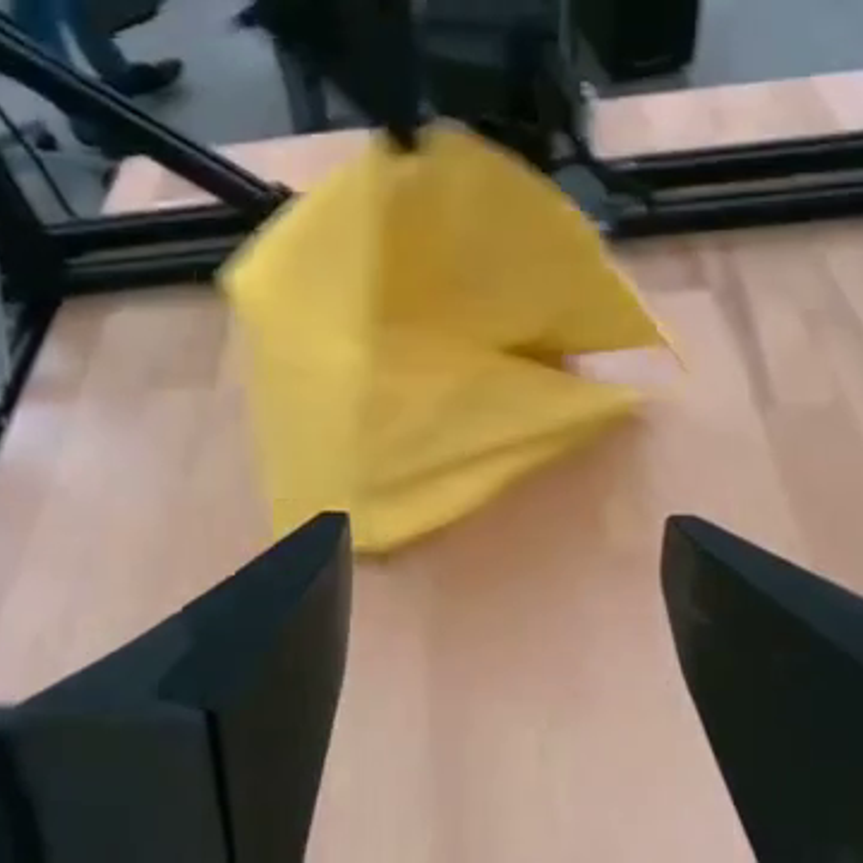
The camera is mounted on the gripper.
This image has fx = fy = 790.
Query: How far do the fingertips need to slide left or right to match up with the yellow towel at x=415, y=396 (centimeters)?
Result: left 1.4 cm
Query: How far should the end effector advance along its axis to be level with the yellow towel at x=415, y=396 (centimeters)?
Result: 27.6 cm
